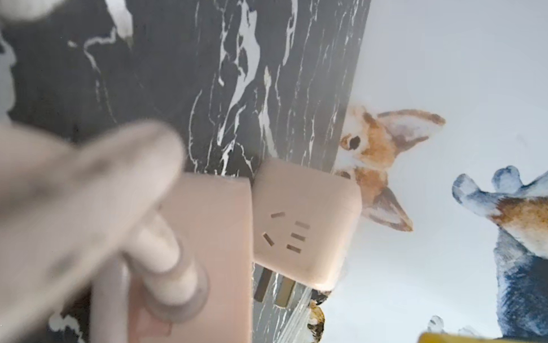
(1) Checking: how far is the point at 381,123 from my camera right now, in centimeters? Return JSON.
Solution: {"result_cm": 51}
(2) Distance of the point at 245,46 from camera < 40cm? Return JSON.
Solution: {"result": true}
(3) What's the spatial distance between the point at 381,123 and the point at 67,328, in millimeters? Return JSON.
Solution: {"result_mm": 460}
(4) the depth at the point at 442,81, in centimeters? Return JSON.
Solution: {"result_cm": 48}
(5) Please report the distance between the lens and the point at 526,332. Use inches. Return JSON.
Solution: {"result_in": 22}
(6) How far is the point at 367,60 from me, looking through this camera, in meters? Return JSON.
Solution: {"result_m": 0.49}
